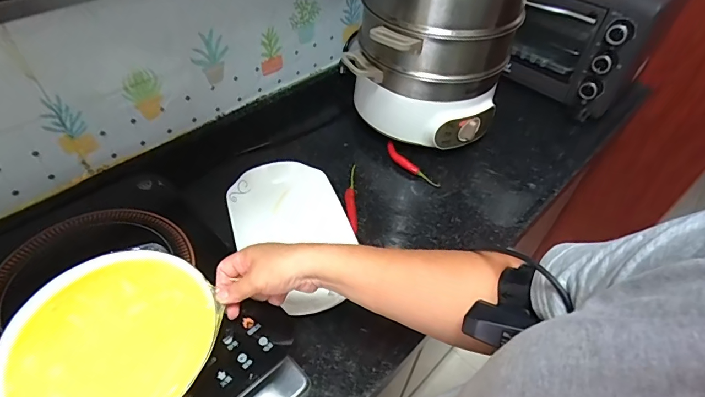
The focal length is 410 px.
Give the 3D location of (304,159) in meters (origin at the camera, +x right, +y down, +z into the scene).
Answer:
(-0.093, -0.076, 0.798)

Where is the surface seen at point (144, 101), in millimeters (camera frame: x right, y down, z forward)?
(-342, -160, 679)

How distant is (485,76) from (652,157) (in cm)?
73.3

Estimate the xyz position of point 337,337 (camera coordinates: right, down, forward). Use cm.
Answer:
(-2.1, 19.0, 56.6)

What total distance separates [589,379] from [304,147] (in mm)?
680

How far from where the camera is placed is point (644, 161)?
1.15 metres

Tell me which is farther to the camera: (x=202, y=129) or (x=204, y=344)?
(x=202, y=129)

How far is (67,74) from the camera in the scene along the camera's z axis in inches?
22.58

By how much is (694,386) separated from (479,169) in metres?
0.67

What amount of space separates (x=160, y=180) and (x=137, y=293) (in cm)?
21.1

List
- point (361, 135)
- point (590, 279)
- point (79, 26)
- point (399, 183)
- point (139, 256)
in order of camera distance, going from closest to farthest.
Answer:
point (590, 279) < point (139, 256) < point (79, 26) < point (399, 183) < point (361, 135)

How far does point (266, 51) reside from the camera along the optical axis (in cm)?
80.2

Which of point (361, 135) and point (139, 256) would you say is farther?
point (361, 135)

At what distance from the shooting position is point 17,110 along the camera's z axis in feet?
1.83

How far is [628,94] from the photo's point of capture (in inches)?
39.81

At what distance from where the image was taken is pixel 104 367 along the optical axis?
1.297 ft

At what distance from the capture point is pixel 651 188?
1.22 m

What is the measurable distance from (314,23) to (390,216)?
43.7 cm

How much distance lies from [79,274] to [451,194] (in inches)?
22.72

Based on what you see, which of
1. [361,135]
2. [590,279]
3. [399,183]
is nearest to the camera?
[590,279]

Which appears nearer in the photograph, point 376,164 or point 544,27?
point 376,164

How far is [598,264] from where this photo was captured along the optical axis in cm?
28.8

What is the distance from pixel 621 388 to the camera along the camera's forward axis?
0.18 metres
